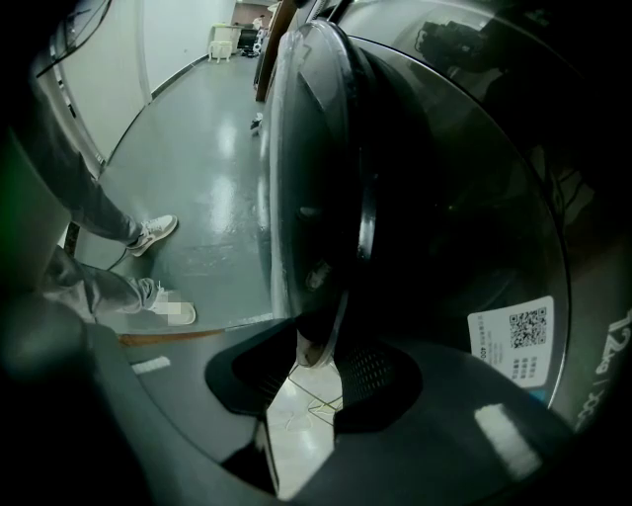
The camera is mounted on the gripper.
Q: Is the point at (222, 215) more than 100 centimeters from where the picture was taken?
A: No
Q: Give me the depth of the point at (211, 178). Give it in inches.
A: Around 28.1 inches
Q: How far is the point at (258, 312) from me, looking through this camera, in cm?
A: Around 61.6 centimeters
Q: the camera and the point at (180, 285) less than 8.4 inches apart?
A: No
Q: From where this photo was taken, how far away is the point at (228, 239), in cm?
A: Around 65.8 centimeters
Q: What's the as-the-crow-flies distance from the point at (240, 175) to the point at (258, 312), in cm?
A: Around 76.9 centimeters
